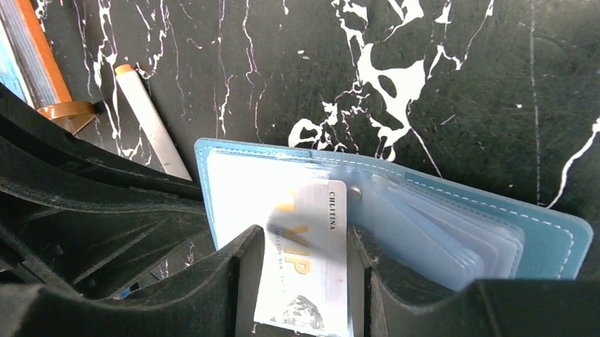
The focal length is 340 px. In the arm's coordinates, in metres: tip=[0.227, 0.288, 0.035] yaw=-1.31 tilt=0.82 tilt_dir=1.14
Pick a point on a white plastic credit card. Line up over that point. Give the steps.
White plastic credit card: at (309, 275)
Spot straight below the gripper: (306, 230)
Error right in the picture ≈ 0.000 m
Error up in the picture ≈ -0.025 m
Picture right, in the arm's axes = (cos(yaw), sin(yaw)) = (cos(-1.31), sin(-1.31)) = (0.258, -0.966)
Picture up, in the arm's axes = (-sin(yaw), cos(yaw)) = (0.966, 0.258)
Move = error right · picture right + error up · picture up = 0.000 · (0.258, -0.966) + (-0.025) · (0.966, 0.258) = (-0.024, -0.006) m
Target = tip + move = (0.227, 0.288) + (-0.024, -0.006) = (0.203, 0.282) m
Length of the move = √((-0.024)² + (-0.006)²) = 0.025 m
Lined up before the move (within 0.02 m)? 0.025 ≥ 0.02, so no
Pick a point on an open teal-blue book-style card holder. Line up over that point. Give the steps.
Open teal-blue book-style card holder: at (541, 232)
Spot straight below the gripper: (306, 230)
Error right in the picture ≈ 0.084 m
Error up in the picture ≈ 0.020 m
Picture right, in the arm's axes = (cos(yaw), sin(yaw)) = (cos(-1.31), sin(-1.31)) = (0.258, -0.966)
Picture up, in the arm's axes = (-sin(yaw), cos(yaw)) = (0.966, 0.258)
Move = error right · picture right + error up · picture up = 0.084 · (0.258, -0.966) + 0.020 · (0.966, 0.258) = (0.041, -0.076) m
Target = tip + move = (0.227, 0.288) + (0.041, -0.076) = (0.268, 0.212) m
Length of the move = √(0.041² + (-0.076)²) = 0.086 m
Lined up before the move (within 0.02 m)? 0.086 ≥ 0.02, so no
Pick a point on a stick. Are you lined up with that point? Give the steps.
Stick: at (148, 118)
Spot straight below the gripper: (306, 230)
Error right in the picture ≈ -0.146 m
Error up in the picture ≈ 0.033 m
Picture right, in the arm's axes = (cos(yaw), sin(yaw)) = (cos(-1.31), sin(-1.31)) = (0.258, -0.966)
Picture up, in the arm's axes = (-sin(yaw), cos(yaw)) = (0.966, 0.258)
Move = error right · picture right + error up · picture up = -0.146 · (0.258, -0.966) + 0.033 · (0.966, 0.258) = (-0.006, 0.150) m
Target = tip + move = (0.227, 0.288) + (-0.006, 0.150) = (0.221, 0.438) m
Length of the move = √((-0.006)² + 0.150²) = 0.150 m
Lined up (within 0.02 m)? 0.150 ≥ 0.02, so no
